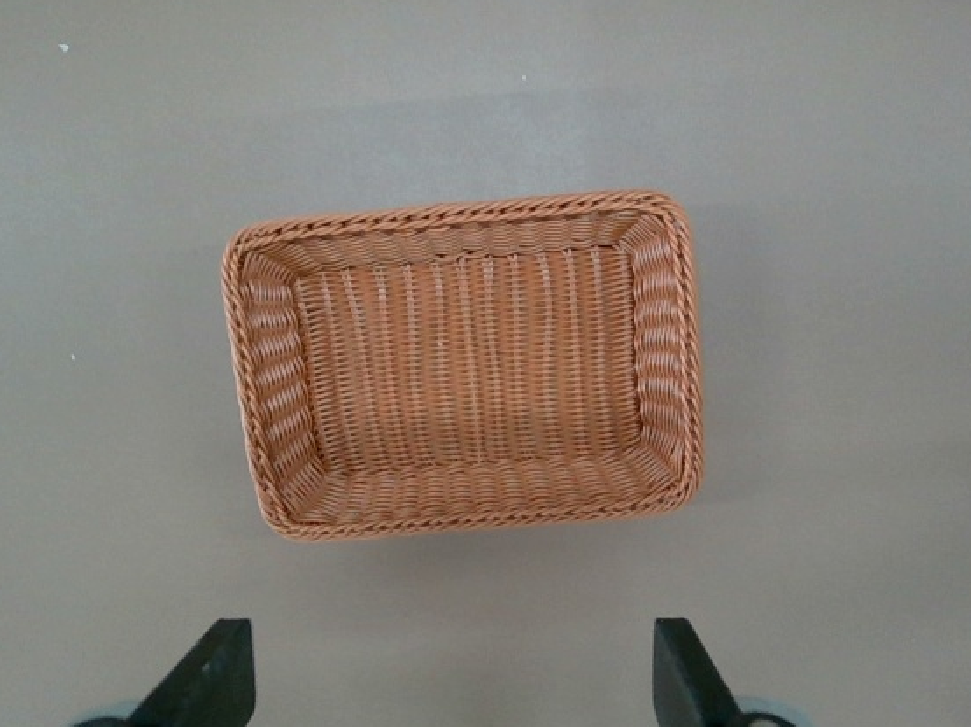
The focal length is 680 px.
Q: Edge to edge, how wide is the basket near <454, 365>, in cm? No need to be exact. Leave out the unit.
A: 24
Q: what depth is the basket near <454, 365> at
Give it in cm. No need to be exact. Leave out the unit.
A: 56
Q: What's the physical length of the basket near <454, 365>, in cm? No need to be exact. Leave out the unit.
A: 34
